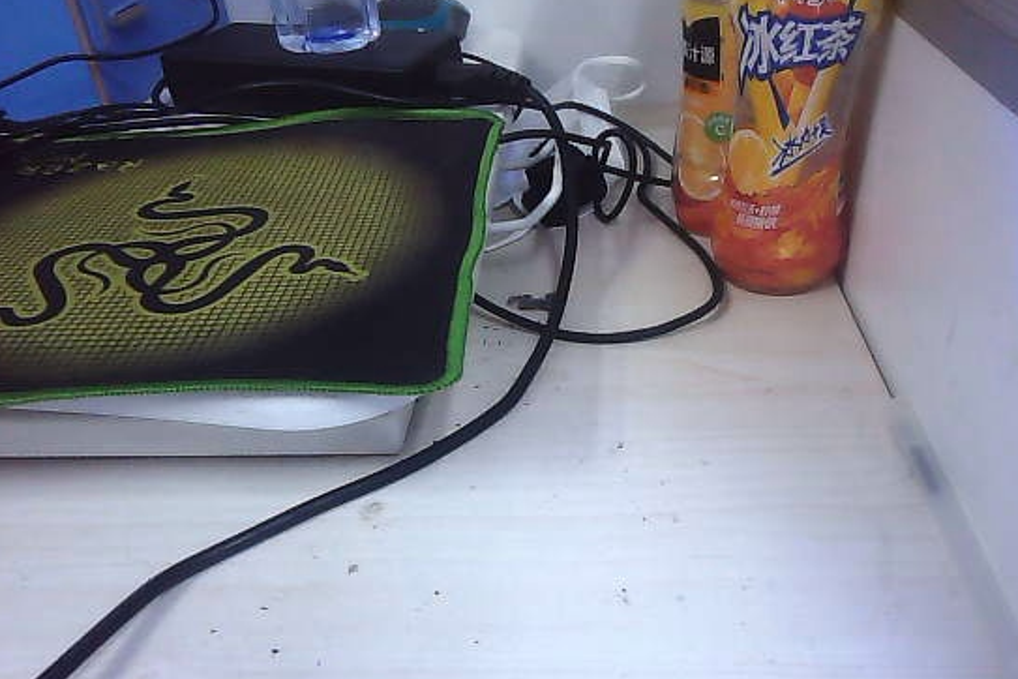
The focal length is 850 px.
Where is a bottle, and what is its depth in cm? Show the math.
Location: (325, 14)
Opposite edges: (274, 14), (377, 14)
Span in the image = 377 - 274 = 103 px
Physical span: about 5.4 cm
Depth = focal length * physical span / span in the image = 850 * 5.4 / 103 = 44.6 cm
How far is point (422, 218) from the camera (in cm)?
36.4
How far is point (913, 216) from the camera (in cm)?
34.8
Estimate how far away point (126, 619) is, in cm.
28.5
